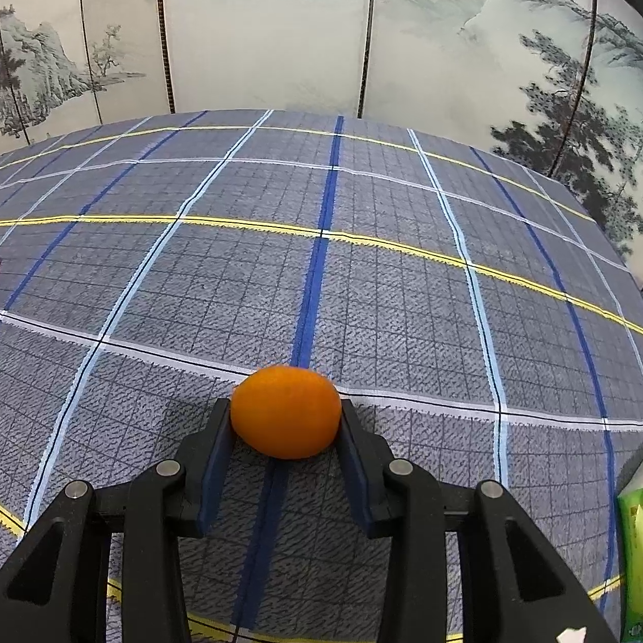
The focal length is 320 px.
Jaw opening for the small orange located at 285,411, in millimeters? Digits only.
37
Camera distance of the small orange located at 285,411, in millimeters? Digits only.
97
